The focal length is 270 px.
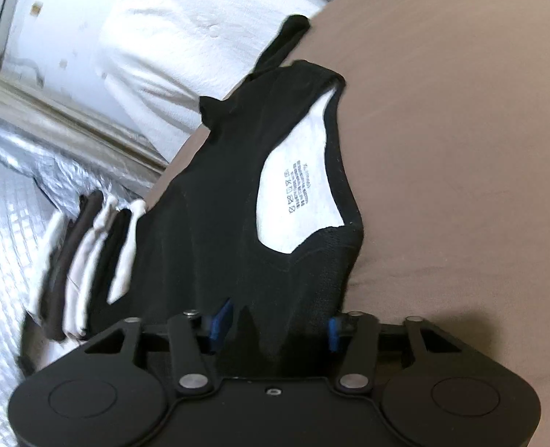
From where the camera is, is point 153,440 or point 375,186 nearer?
point 153,440

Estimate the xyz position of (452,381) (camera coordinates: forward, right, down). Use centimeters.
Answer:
(4.6, 4.3, 3.7)

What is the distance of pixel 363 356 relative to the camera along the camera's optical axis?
0.063m

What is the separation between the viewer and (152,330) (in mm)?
83

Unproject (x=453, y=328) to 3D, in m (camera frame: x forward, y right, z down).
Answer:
(0.077, 0.066, 0.037)

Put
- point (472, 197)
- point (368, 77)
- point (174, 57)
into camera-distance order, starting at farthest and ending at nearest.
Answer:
point (174, 57) > point (368, 77) > point (472, 197)

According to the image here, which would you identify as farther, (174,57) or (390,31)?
(174,57)

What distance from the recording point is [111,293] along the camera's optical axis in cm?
52.9

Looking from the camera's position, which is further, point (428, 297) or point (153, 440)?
point (428, 297)

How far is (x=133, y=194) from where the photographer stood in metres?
1.246

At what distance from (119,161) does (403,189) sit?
1403 mm

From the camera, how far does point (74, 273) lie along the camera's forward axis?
1.632ft

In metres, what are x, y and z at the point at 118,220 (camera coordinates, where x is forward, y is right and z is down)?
(0.624, -0.409, -0.015)

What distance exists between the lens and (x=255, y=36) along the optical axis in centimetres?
61.9

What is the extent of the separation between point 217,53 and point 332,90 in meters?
0.621

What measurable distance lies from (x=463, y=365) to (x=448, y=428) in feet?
0.077

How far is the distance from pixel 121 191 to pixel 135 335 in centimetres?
136.1

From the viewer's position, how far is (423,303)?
9.3cm

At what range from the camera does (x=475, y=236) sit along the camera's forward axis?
84 mm

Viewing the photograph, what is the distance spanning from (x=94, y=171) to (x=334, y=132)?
4.425ft

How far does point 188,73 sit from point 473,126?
31.77 inches

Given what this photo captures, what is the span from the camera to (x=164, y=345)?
8.2 cm

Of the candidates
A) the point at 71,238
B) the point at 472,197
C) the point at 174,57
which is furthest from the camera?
the point at 174,57
